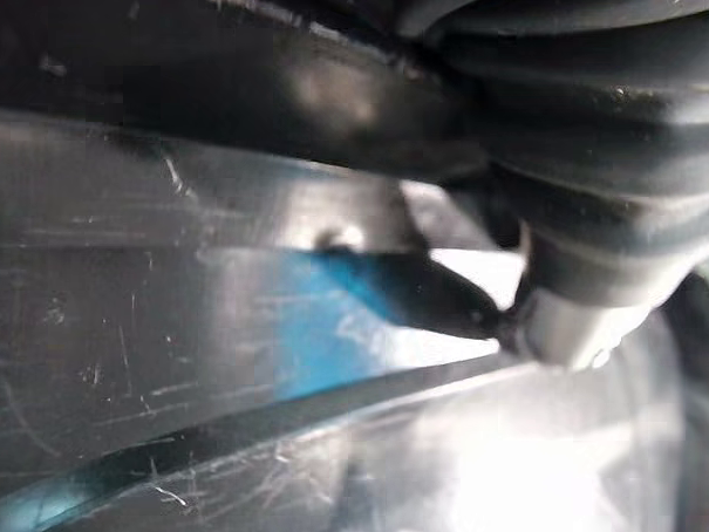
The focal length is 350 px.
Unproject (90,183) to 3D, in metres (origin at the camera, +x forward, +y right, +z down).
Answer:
(0.063, -0.046, -0.014)

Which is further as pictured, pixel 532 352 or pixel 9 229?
pixel 532 352

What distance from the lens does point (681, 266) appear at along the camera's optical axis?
67mm

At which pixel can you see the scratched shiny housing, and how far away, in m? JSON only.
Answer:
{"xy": [209, 320], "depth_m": 0.071}

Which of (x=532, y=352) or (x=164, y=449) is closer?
(x=164, y=449)

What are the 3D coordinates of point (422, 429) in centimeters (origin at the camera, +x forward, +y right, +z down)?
(10.0, 2.0, 4.8)

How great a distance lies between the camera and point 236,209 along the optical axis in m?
0.076

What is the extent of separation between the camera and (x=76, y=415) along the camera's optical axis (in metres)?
0.061

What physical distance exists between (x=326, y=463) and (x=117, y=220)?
0.068m

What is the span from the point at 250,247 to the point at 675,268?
84 millimetres

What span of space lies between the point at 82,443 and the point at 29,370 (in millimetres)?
15

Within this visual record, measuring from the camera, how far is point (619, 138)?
0.063 metres

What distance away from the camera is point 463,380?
98 mm

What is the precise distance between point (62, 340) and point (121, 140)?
0.119 ft

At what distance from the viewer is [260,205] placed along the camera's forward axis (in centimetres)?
7.8

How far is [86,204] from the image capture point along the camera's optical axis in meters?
0.062

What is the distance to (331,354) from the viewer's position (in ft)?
0.273
